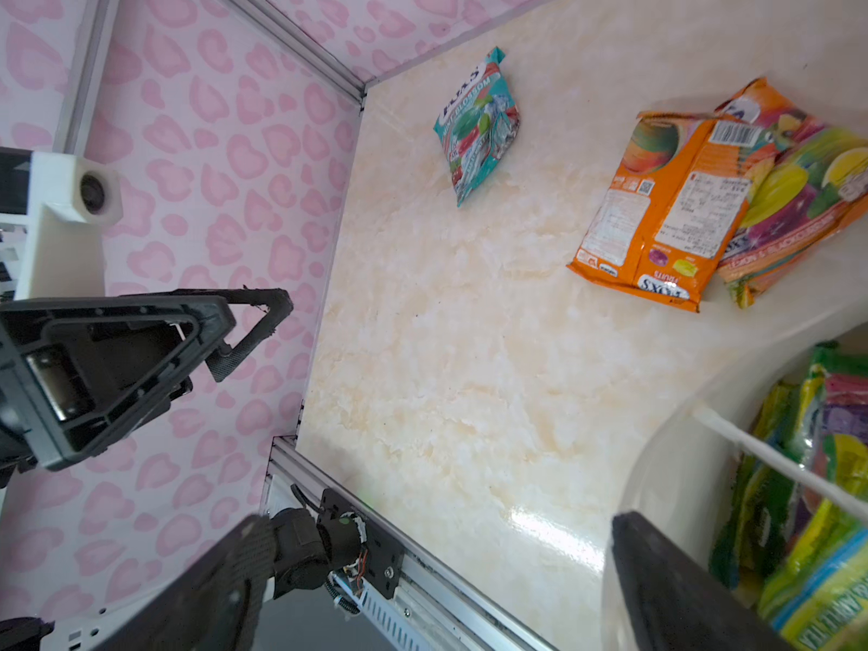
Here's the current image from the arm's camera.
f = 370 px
The arm sets a ruler down so it separates the orange pouch @ column 687, row 179 from the fruit-printed pouch @ column 477, row 125. Which side of the ruler is the fruit-printed pouch @ column 477, row 125 on in the image, right or left?
Answer:
Left.
If this photo were printed and then turned round through a half circle, which side would the orange pouch @ column 687, row 179 be on, left or right?
Answer:
Left.
Would it be a mistake to say the fruit-printed pouch @ column 477, row 125 is farther from the camera than the orange pouch @ column 687, row 179?
Answer:
No.
